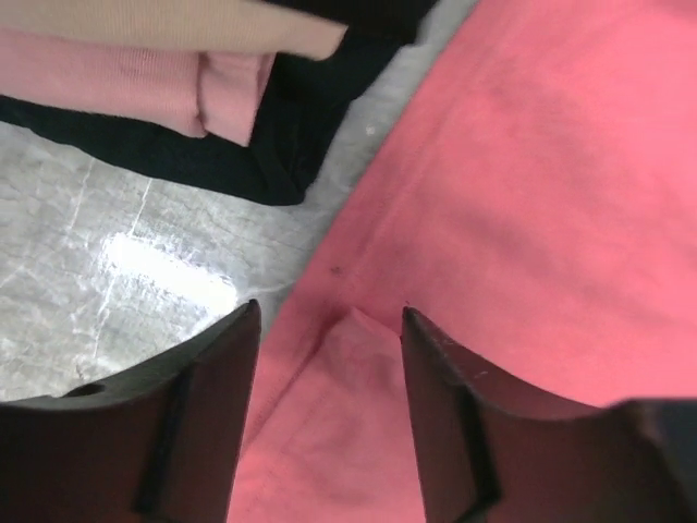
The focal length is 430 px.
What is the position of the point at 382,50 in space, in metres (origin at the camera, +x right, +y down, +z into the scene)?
(0.013, -0.076, 0.152)

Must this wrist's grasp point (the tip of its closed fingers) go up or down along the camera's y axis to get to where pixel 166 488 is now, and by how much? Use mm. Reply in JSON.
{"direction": "down", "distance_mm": 23}

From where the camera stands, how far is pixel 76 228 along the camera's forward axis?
0.171 meters

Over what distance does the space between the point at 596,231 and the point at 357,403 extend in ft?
0.444

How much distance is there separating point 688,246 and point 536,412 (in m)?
0.196

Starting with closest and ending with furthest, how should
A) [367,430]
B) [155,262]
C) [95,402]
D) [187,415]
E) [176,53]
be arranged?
[95,402], [187,415], [176,53], [155,262], [367,430]

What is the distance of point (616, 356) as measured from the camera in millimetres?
208

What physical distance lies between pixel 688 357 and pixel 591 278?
0.072 m

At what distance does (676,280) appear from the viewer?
203 millimetres

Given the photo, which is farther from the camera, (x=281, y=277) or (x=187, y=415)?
(x=281, y=277)

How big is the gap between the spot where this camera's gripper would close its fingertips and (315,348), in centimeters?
4.8

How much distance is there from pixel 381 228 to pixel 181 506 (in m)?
0.127

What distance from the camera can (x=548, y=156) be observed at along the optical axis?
0.184 m

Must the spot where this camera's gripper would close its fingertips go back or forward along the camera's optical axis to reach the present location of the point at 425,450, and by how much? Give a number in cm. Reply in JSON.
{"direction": "back", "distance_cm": 4.3}

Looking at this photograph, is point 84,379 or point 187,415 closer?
point 187,415

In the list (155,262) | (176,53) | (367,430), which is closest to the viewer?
(176,53)

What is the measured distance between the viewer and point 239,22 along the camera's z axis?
0.099 m

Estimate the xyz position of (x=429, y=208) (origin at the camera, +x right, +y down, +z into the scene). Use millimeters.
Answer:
(36, -24, 183)

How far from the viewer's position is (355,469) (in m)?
0.207

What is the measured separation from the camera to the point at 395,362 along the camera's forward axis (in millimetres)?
197

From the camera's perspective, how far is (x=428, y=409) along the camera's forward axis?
0.102m

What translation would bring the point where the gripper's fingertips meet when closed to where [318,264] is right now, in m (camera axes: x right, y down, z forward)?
(-0.006, -0.018, 0.034)

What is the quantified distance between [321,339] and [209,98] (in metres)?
0.112

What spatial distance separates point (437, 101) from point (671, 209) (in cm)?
12.2

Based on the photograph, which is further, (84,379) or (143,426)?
(84,379)

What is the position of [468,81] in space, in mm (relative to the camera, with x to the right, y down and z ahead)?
(50, -75, 174)

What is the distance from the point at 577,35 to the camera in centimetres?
17.4
